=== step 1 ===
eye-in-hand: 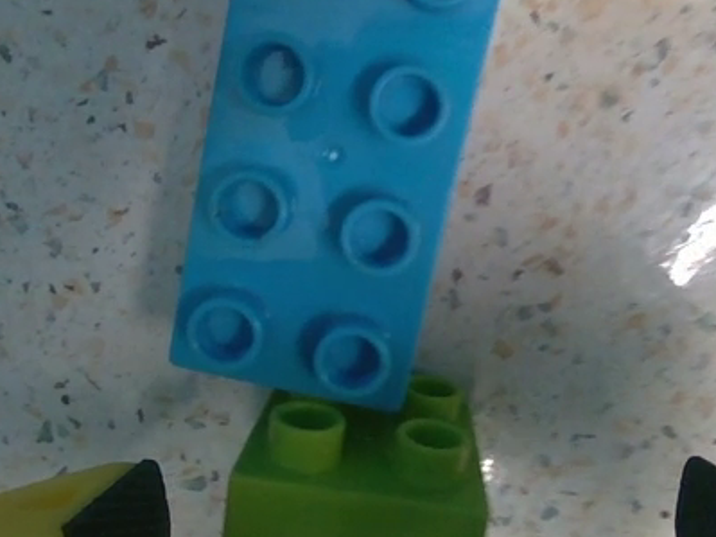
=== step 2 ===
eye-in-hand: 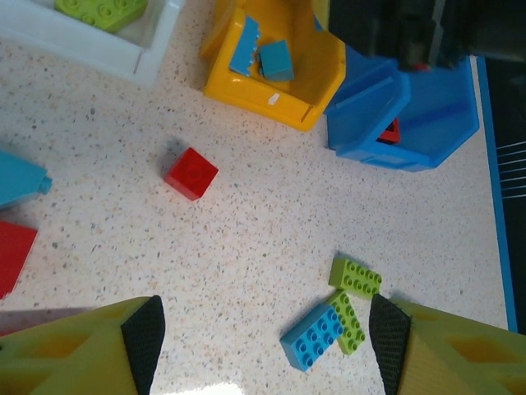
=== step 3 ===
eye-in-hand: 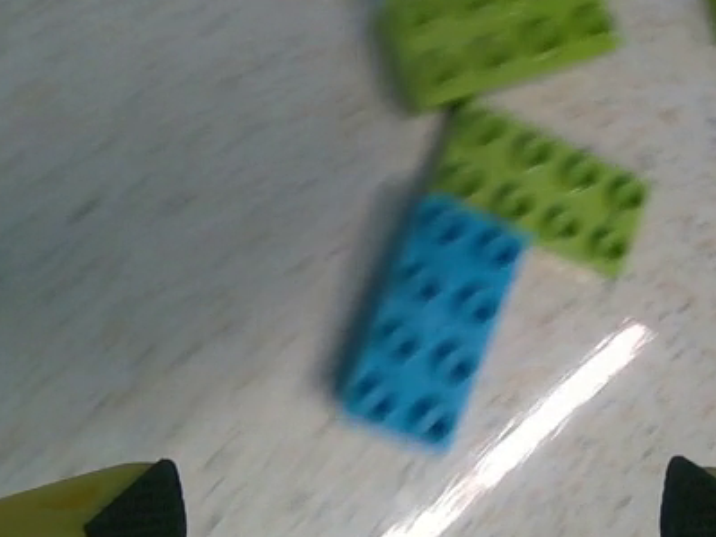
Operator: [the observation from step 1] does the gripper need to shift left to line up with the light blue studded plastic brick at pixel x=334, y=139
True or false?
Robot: true
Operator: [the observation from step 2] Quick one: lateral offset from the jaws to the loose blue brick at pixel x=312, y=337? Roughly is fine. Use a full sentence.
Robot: To be in line with the loose blue brick at pixel x=312, y=337, the fingertips should slide 2 inches to the right.
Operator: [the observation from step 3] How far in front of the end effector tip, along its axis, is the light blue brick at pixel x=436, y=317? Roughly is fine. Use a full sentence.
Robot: The approach-axis offset between the TCP and the light blue brick at pixel x=436, y=317 is 3 inches.
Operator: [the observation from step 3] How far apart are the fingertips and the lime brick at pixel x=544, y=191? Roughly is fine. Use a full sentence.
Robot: The Euclidean distance from the gripper fingertips to the lime brick at pixel x=544, y=191 is 5 inches.
